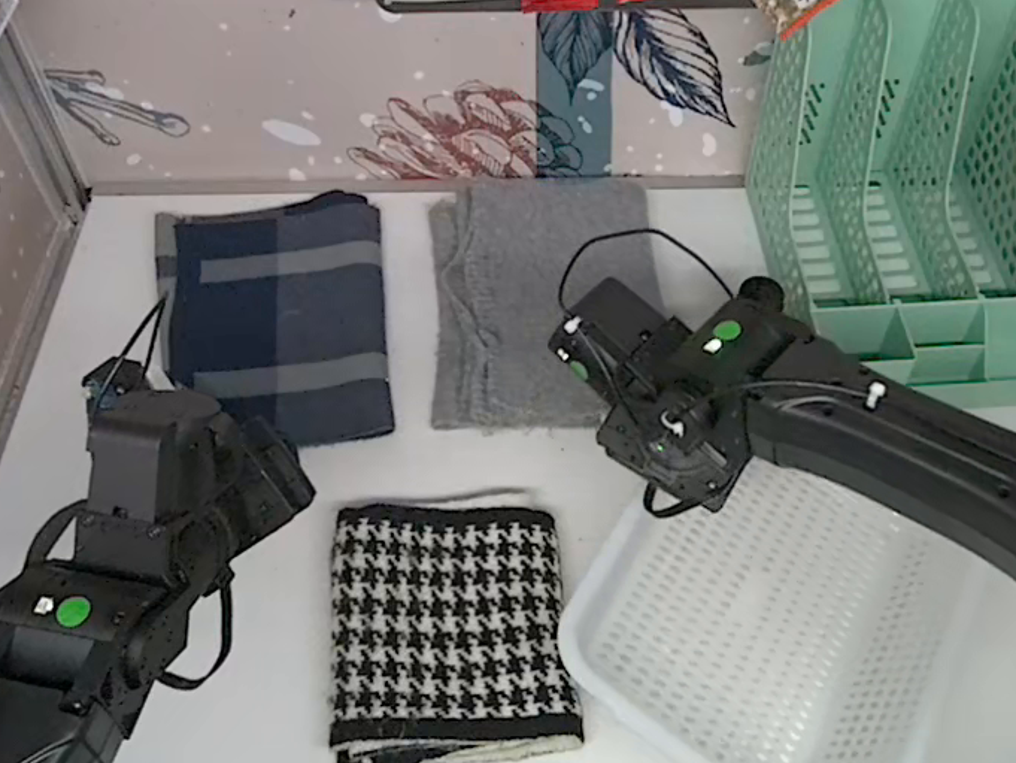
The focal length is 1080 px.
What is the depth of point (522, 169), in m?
1.272
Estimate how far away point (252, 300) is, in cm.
111.3
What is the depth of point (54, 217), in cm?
127.6
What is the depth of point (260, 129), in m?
1.233
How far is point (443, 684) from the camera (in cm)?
83.9
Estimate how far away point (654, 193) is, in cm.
122.7
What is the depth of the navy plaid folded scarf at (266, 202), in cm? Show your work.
Edge pixels: (160, 211), (373, 194)
True size ~ 22.9 cm
Size in the image = sqrt((373 - 160)**2 + (211 - 194)**2) = 214 px
Depth = focal length * true size / size in the image = 1080 * 22.9 / 214 = 115.6 cm
